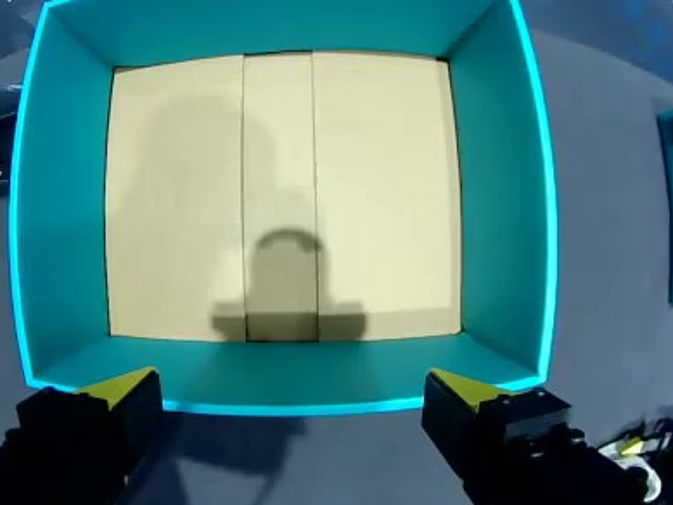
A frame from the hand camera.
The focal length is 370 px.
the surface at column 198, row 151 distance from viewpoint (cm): 31.7
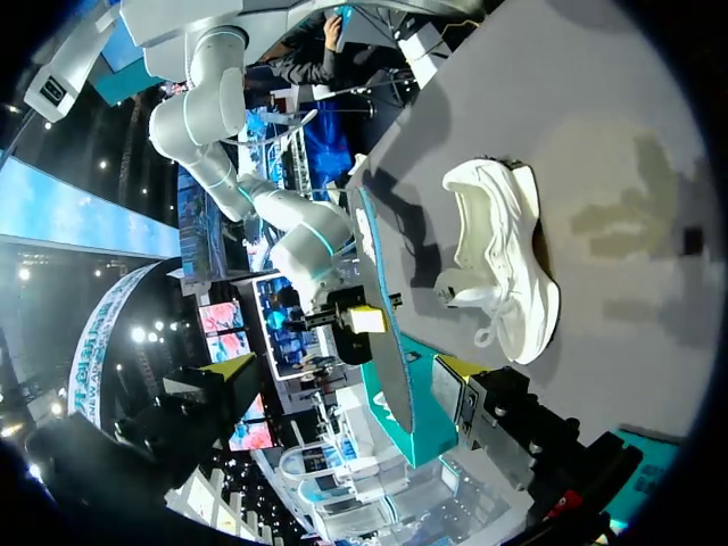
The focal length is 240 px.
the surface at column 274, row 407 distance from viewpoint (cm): 552.8
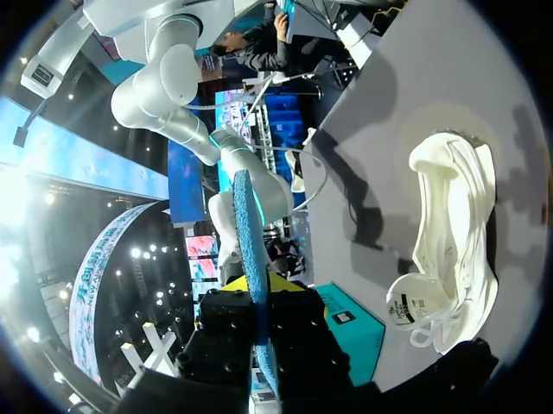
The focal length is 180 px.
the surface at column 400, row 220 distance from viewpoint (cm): 28.8
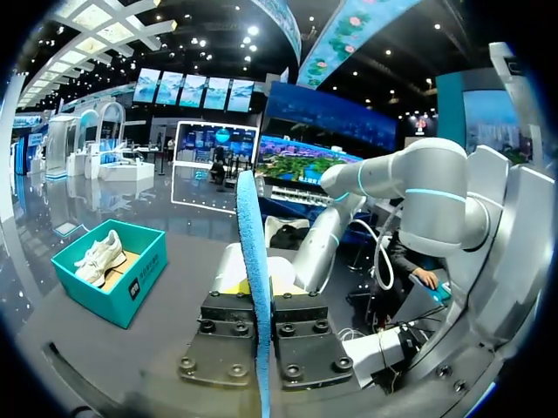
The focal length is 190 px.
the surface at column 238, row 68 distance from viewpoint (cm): 483.5
